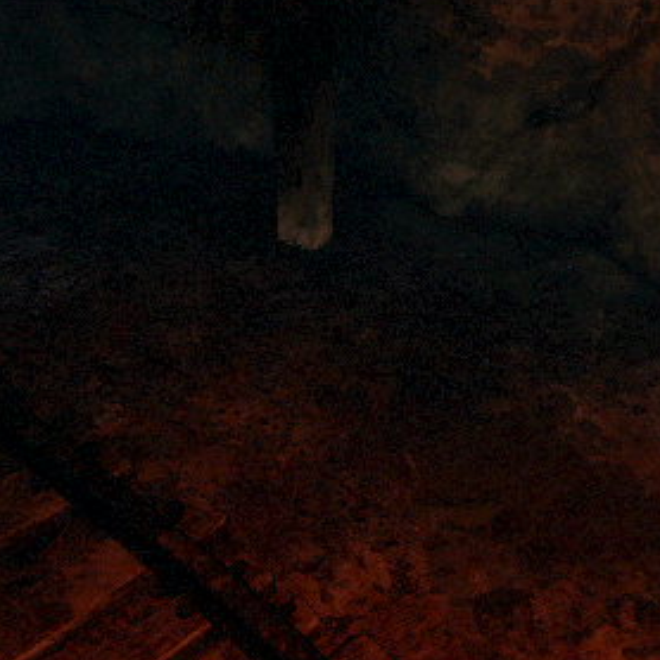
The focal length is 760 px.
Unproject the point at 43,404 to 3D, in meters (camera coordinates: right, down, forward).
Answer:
(-1.00, 0.30, 3.05)

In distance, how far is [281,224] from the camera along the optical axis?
14.0 ft

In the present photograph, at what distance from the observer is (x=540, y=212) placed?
449cm

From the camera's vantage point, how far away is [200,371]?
3250 millimetres

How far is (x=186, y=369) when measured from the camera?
127 inches

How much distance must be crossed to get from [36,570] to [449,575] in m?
1.31

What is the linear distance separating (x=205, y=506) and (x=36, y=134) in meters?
3.25

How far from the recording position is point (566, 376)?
3.50 meters

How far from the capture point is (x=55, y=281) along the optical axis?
145 inches

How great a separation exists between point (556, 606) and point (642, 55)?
2738 millimetres

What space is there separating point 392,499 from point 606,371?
136cm

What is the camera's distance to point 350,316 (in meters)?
3.65

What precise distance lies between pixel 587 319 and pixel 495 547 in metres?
1.66

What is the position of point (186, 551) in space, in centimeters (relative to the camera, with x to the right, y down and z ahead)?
(-41, 69, 238)

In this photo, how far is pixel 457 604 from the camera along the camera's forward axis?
247cm

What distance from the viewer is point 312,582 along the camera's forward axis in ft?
8.42

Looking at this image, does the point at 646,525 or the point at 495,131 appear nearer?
the point at 646,525

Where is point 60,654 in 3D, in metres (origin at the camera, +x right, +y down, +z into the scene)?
(-0.74, 0.94, 2.28)

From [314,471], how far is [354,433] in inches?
10.5
